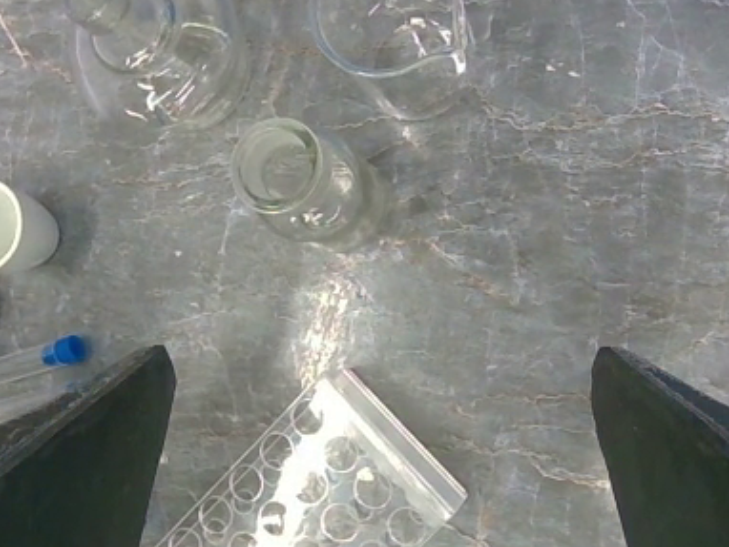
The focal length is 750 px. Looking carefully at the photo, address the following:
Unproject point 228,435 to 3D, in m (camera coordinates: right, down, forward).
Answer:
(-0.062, 0.074, 0.344)

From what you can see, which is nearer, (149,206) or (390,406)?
(390,406)

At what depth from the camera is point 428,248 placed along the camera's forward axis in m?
0.327

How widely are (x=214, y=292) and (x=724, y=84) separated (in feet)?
0.788

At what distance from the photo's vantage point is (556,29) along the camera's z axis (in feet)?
1.050

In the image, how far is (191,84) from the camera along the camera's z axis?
0.323 m

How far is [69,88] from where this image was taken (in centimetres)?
38.6

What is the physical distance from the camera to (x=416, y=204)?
330 mm

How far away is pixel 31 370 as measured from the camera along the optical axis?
374 mm

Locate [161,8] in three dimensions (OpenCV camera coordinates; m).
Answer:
(-0.082, -0.107, 0.300)

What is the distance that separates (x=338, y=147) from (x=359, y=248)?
0.067 meters

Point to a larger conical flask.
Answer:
(155, 52)

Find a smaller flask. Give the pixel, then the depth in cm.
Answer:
[289, 174], 26.9 cm

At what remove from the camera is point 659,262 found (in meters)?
0.300

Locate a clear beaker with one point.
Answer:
(394, 20)

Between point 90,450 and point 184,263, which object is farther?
point 184,263

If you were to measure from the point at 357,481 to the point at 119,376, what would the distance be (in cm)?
21.5

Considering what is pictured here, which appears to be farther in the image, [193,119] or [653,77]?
[193,119]

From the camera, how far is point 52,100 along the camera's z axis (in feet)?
1.272

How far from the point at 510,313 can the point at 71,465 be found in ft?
0.766
